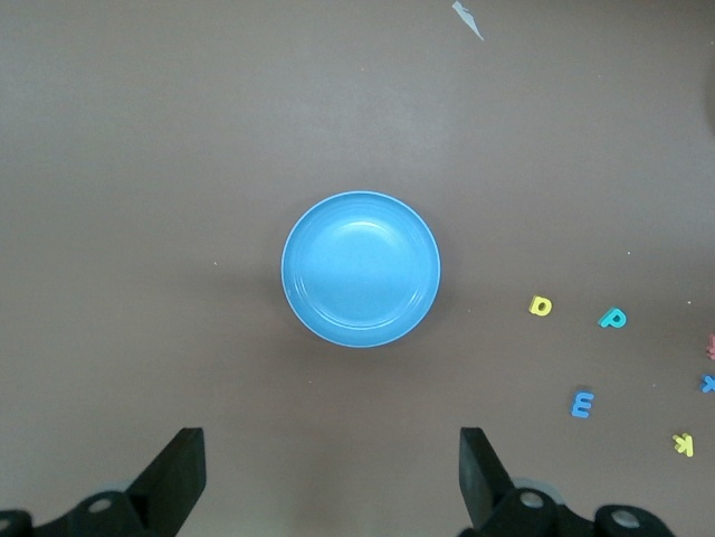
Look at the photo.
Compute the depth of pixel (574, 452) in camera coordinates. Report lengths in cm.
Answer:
61 cm
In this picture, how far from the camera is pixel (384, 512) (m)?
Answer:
0.63 m
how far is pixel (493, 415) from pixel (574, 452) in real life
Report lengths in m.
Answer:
0.13 m
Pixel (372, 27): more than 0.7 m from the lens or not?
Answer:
no
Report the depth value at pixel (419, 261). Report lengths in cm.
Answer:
55 cm
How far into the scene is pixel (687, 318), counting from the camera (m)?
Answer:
0.58 m
